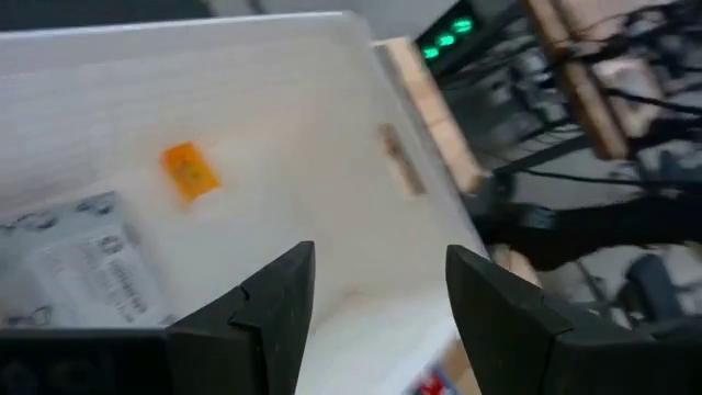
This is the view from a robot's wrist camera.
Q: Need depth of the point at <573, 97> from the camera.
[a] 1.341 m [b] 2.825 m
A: [a]
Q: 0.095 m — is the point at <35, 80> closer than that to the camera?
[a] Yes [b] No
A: [b]
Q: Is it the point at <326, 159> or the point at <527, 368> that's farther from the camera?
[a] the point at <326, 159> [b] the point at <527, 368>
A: [a]
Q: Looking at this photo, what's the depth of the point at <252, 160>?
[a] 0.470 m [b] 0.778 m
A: [a]
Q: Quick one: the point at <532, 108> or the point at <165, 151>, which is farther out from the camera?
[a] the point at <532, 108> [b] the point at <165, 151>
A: [a]
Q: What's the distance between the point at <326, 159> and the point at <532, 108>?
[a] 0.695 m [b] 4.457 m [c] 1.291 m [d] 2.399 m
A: [d]
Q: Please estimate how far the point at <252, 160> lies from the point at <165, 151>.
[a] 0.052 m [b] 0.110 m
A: [b]
